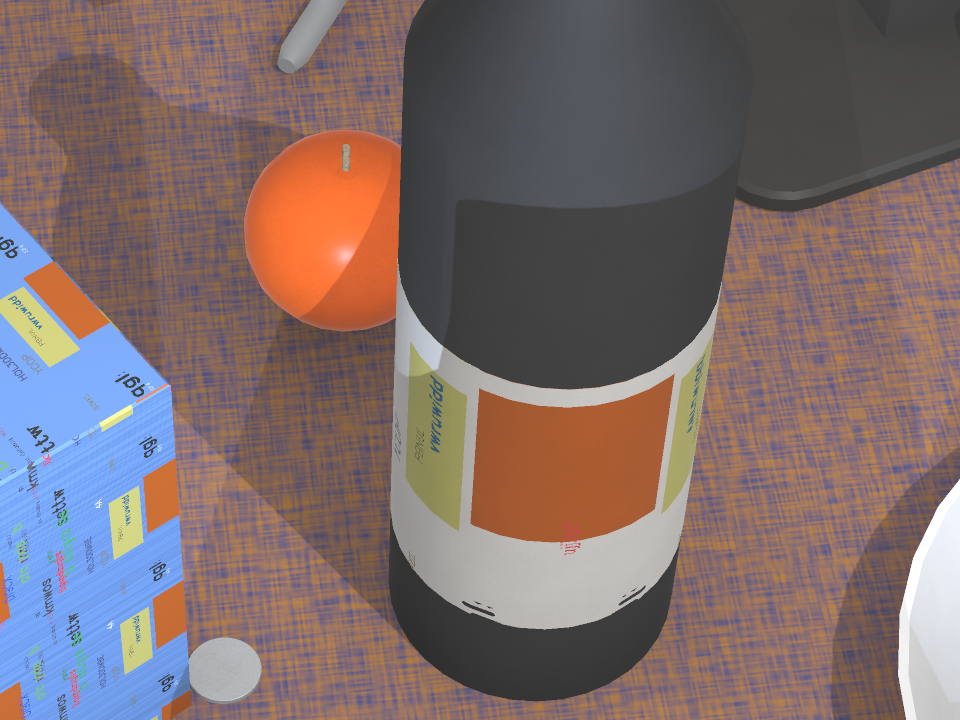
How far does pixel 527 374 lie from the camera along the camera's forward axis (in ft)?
2.654

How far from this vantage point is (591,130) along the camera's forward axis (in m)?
0.744

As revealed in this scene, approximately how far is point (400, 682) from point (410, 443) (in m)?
0.099

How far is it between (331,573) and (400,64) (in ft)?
0.714

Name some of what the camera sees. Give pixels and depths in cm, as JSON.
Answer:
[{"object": "coin", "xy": [224, 670], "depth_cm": 93.4}]

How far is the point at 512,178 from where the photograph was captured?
2.468 ft

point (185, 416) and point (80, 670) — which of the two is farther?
point (185, 416)

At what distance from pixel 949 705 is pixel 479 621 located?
0.467 feet

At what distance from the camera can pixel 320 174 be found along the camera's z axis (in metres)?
0.981

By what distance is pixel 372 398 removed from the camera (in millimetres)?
1002

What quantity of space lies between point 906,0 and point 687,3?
1.172 ft

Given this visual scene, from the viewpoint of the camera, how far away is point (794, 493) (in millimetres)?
986

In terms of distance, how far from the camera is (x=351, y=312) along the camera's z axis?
3.240 feet

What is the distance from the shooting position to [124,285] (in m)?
1.027

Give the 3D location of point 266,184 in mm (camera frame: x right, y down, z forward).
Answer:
(-68, -56, 990)

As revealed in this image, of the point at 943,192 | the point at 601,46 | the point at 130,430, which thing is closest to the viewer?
the point at 601,46

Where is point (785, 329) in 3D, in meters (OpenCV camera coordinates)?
(0.101, -0.010, 1.027)

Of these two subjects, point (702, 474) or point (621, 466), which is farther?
point (702, 474)
